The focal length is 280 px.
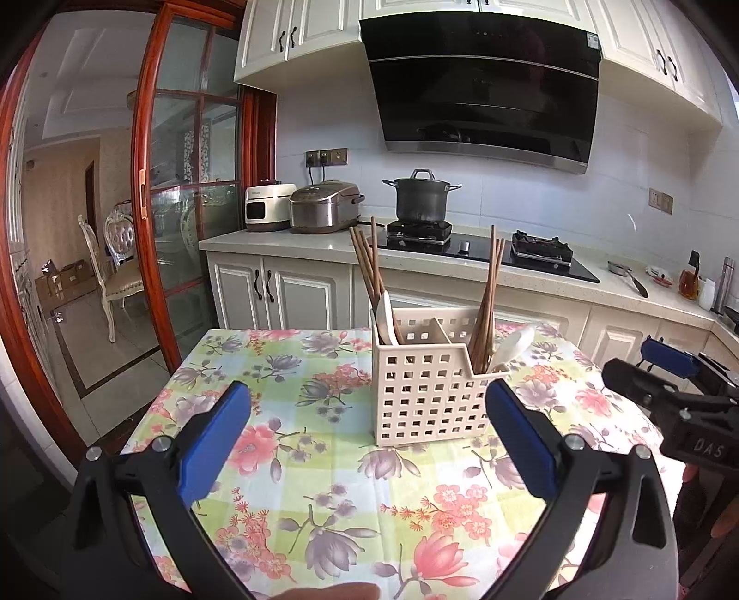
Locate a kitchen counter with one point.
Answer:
(296, 243)

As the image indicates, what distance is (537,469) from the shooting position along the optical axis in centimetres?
6.5

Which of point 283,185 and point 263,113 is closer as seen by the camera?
point 283,185

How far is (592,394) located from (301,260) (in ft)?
3.01

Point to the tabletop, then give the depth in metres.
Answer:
(296, 462), 0.286 metres

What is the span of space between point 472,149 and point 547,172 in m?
0.37

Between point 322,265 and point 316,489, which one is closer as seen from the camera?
point 316,489

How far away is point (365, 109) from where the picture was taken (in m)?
1.20

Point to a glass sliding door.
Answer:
(185, 222)

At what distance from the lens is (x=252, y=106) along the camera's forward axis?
1.29 meters

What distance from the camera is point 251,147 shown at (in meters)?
1.40

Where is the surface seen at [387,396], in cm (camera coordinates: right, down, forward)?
(1.9, 9.3, 27.5)

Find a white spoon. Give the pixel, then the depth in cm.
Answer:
(384, 316), 29.2 cm

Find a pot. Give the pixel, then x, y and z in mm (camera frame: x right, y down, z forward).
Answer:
[421, 196], at (187, -372, 933)

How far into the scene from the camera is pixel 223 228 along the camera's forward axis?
1.46 m

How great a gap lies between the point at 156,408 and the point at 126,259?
3190mm

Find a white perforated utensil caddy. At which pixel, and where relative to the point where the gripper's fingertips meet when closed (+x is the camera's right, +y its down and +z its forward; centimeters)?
[427, 388], offset (6.0, 5.0, 14.4)

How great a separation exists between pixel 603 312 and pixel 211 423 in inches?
35.80

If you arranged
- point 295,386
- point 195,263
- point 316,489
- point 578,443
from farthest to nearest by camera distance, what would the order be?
point 195,263 > point 295,386 > point 316,489 > point 578,443

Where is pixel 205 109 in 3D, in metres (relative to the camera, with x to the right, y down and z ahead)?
(-0.858, -1.026, 1.060)

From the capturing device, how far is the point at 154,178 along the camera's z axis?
94.1 cm

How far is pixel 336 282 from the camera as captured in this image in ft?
3.08

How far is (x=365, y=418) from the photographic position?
35.9cm
